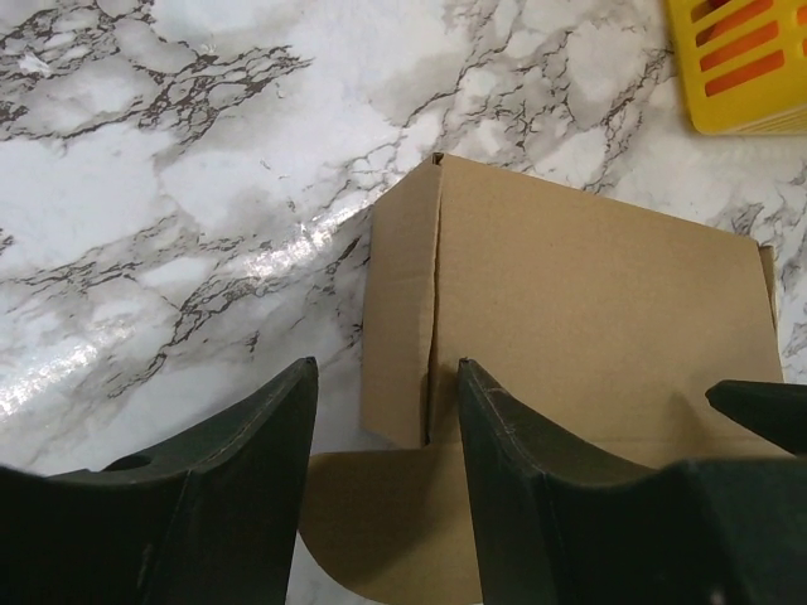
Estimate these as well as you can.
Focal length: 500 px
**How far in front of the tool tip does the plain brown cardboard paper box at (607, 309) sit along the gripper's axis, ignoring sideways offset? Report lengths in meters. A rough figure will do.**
0.03m.

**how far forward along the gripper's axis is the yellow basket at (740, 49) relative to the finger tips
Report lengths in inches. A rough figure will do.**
7in.

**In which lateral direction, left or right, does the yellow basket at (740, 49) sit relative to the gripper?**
Right.

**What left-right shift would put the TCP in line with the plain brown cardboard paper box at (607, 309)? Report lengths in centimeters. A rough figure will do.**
8cm to the right.

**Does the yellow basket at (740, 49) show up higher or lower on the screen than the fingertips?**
Higher.

